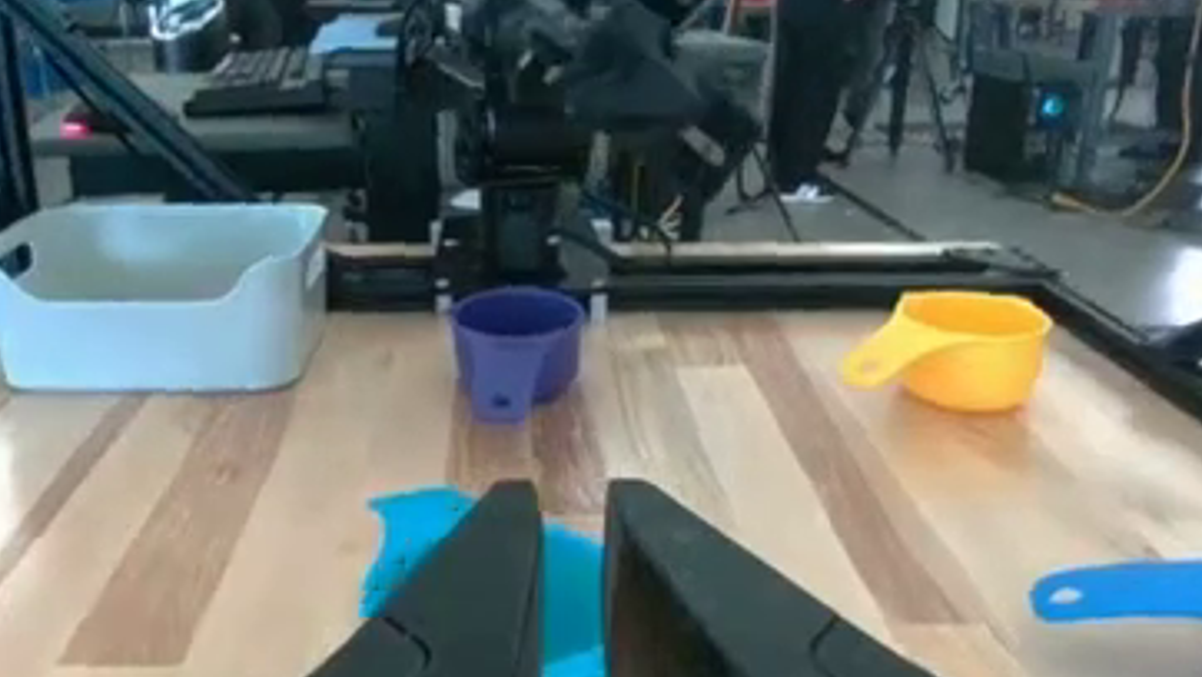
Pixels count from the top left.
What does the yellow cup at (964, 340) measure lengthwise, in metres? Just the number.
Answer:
0.109
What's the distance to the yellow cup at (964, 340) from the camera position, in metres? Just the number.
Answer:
0.577
